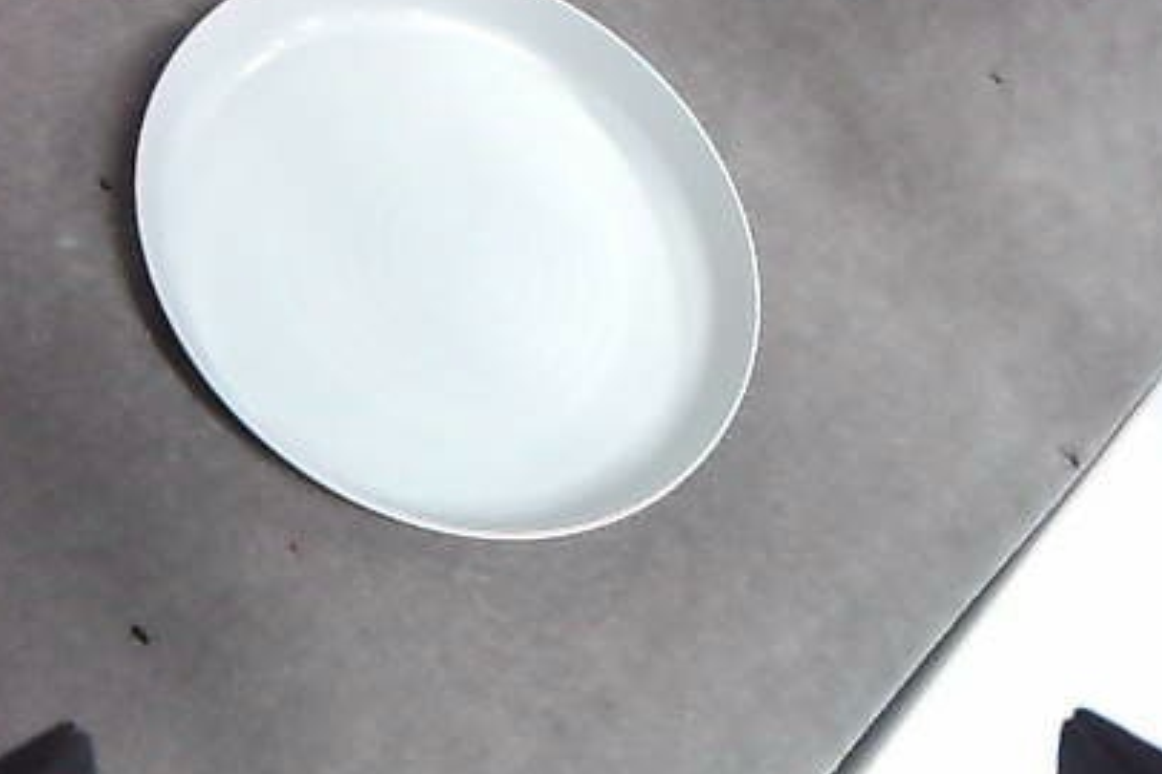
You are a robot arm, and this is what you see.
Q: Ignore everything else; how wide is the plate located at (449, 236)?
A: 18.8cm
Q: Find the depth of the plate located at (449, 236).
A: 38.7cm
